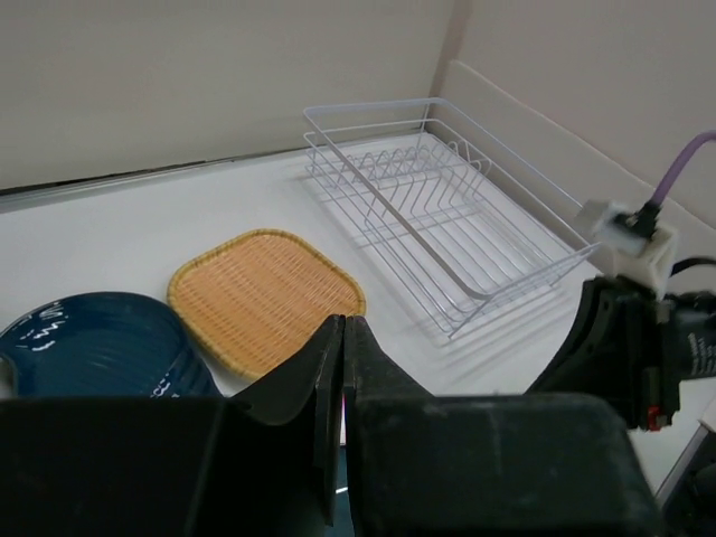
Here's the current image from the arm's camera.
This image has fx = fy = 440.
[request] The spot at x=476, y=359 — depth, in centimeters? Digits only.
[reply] 55.3
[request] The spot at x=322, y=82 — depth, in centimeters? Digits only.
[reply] 76.7
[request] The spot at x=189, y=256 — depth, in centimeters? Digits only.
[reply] 55.5
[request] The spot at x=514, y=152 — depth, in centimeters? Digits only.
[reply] 86.1
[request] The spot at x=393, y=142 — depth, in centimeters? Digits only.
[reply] 91.3
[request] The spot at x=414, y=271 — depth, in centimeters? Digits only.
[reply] 64.2
